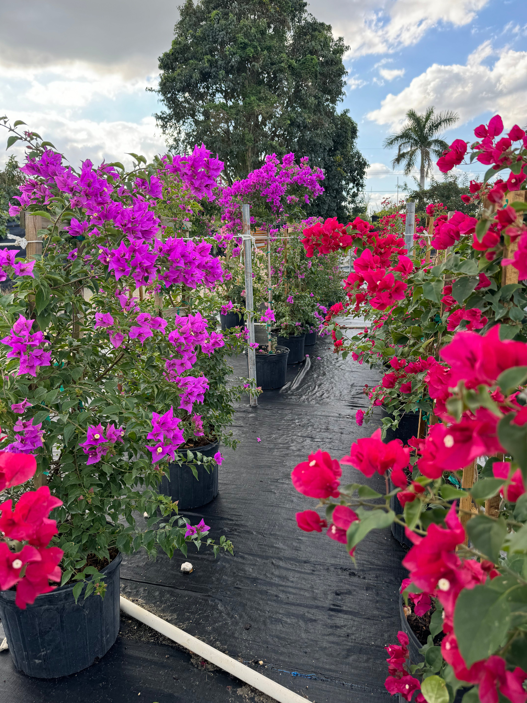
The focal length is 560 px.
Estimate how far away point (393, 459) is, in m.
0.512
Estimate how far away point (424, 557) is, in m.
0.444
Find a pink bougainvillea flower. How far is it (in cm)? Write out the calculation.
Location: (376, 455)
Edges: (341, 459), (409, 453)
Size in the image = sqrt((409 - 341)^2 + (459 - 453)^2) = 68 px
True size ≈ 6.3 cm
Depth = focal length * true size / size in the image = 560 * 6.3 / 68 = 51.9 cm
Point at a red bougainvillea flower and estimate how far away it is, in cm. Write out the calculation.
Location: (459, 443)
Edges: (417, 465), (497, 421)
Size in the image = sqrt((497 - 417)^2 + (465 - 421)^2) = 91 px
True size ≈ 7.2 cm
Depth = focal length * true size / size in the image = 560 * 7.2 / 91 = 44.3 cm
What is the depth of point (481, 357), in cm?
42.5
